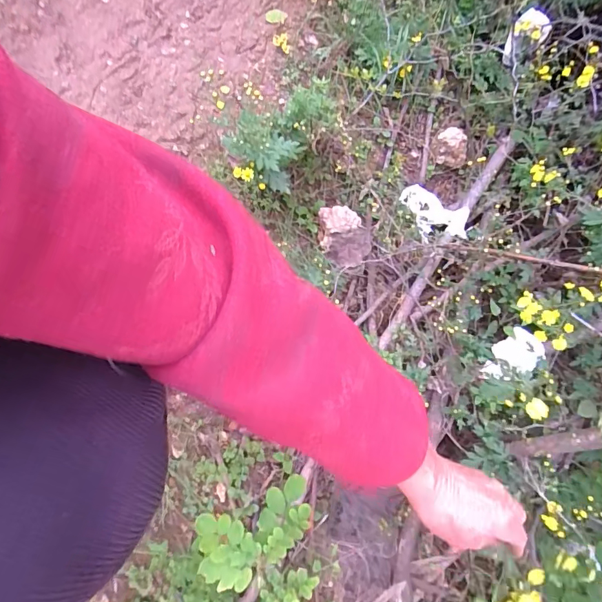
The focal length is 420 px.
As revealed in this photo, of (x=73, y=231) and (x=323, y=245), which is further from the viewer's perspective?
(x=323, y=245)

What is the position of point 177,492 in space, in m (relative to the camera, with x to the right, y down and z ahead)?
(-0.148, 0.233, 0.548)

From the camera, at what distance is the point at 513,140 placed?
2.192 ft

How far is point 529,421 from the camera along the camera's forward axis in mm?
487

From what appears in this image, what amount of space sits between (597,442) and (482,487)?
0.14 meters

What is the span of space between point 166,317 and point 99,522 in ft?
0.30

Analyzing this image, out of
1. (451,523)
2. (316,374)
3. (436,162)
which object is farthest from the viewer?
(436,162)

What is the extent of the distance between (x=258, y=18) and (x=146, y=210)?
701 millimetres

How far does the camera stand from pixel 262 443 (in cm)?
55.9

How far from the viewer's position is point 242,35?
0.73 meters

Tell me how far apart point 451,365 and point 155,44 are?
0.71m

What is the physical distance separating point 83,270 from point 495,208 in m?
0.65

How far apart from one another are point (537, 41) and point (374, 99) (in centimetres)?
28.7

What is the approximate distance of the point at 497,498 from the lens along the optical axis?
37.7 cm

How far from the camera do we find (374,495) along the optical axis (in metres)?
0.54

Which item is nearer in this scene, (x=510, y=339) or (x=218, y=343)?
(x=218, y=343)

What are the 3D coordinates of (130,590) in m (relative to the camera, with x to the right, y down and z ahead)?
(-0.195, 0.331, 0.528)

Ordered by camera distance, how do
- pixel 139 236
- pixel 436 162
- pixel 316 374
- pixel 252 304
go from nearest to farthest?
pixel 139 236
pixel 252 304
pixel 316 374
pixel 436 162

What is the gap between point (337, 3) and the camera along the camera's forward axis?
71.6 centimetres

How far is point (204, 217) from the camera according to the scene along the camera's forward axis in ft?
0.78

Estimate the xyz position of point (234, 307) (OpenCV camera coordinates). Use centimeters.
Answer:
(-3.4, 0.3, 22.3)

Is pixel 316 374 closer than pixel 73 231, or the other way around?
pixel 73 231

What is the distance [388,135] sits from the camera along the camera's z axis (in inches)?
27.66
